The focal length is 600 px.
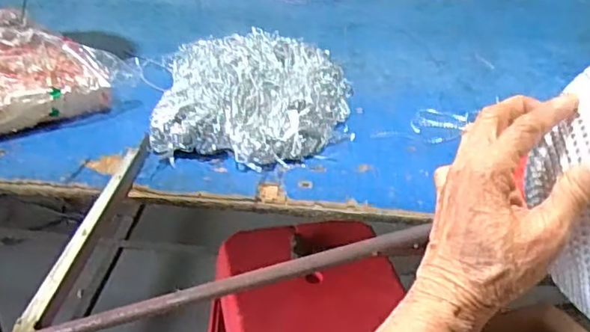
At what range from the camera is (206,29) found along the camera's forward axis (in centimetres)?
119.6

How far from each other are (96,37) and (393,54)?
1.896 feet

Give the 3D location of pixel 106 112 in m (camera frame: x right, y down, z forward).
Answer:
(-0.282, -0.080, 0.894)

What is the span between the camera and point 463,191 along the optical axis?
0.31 meters

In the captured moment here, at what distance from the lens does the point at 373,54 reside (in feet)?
3.67

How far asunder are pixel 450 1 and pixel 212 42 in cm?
64.2

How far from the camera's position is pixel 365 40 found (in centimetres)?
117.6

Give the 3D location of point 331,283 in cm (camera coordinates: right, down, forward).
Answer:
(5.8, 18.6, 94.7)

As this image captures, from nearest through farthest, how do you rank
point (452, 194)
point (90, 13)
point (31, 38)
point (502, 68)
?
point (452, 194) < point (31, 38) < point (502, 68) < point (90, 13)

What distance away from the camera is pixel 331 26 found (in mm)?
1238

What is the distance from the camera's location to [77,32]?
1182mm

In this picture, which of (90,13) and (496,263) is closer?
(496,263)

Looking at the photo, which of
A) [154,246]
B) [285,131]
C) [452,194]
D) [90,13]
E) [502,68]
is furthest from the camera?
[154,246]

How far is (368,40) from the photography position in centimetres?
117.9

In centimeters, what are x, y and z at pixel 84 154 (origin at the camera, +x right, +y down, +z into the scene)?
(-28.5, -1.6, 80.9)

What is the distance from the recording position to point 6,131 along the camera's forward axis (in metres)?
0.80

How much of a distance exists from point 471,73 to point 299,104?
0.39m

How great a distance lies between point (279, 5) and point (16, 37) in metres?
0.60

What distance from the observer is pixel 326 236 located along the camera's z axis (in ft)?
3.29

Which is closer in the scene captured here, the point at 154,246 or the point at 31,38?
the point at 31,38

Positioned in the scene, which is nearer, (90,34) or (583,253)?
(583,253)

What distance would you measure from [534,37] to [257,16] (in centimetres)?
57.9

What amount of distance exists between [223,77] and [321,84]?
6.08 inches
